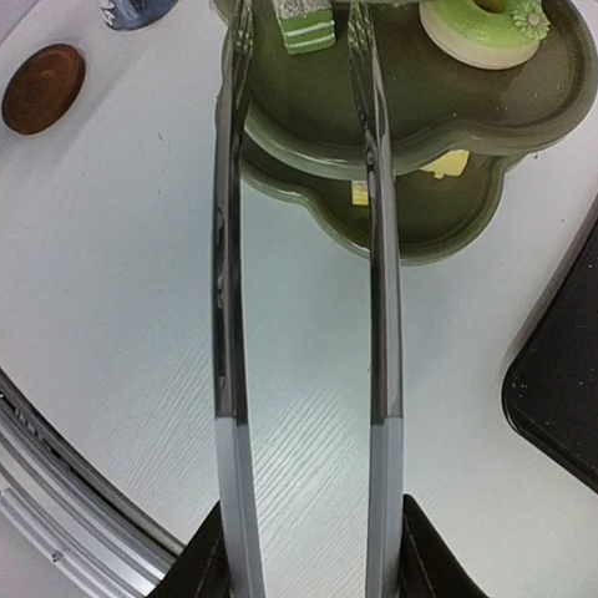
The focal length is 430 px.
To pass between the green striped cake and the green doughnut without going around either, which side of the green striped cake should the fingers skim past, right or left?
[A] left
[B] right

[B] right

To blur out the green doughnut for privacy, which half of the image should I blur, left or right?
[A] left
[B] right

[B] right

